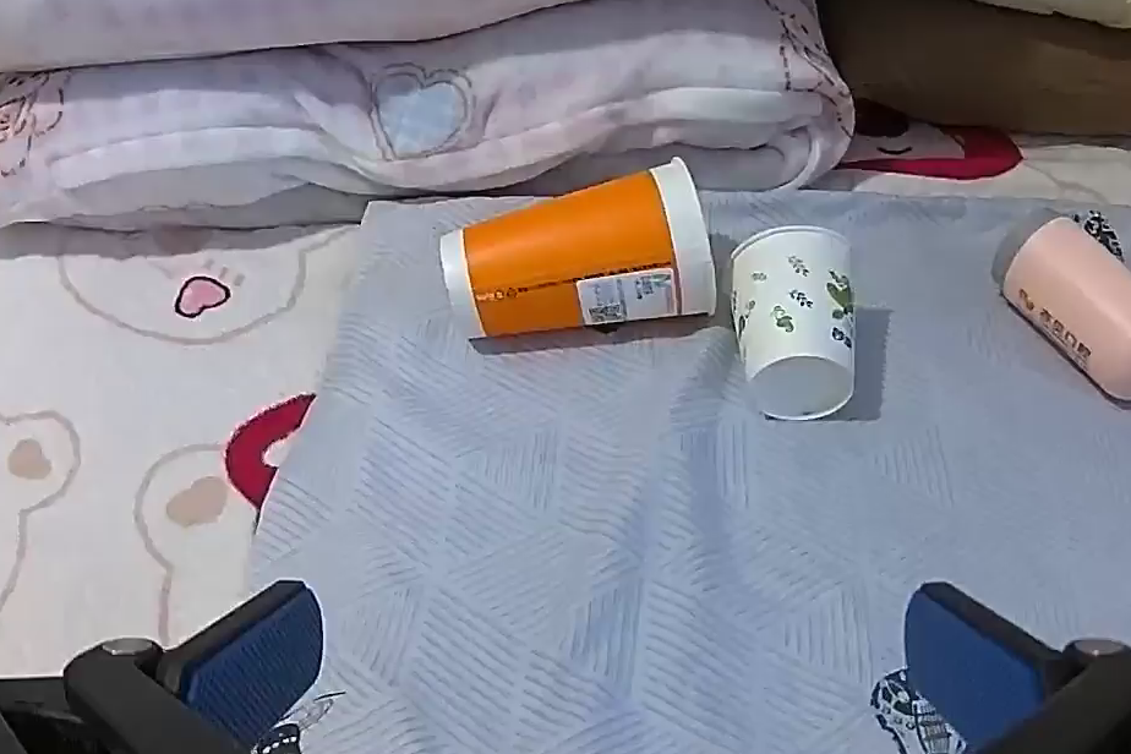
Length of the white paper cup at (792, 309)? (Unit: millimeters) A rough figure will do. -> approximately 96 mm
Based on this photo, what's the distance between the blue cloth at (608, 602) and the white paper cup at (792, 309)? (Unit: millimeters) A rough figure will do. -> approximately 161 mm
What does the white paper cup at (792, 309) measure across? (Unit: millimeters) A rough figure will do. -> approximately 59 mm
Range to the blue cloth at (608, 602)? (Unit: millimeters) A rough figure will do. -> approximately 375 mm
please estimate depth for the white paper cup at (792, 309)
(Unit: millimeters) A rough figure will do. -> approximately 423 mm
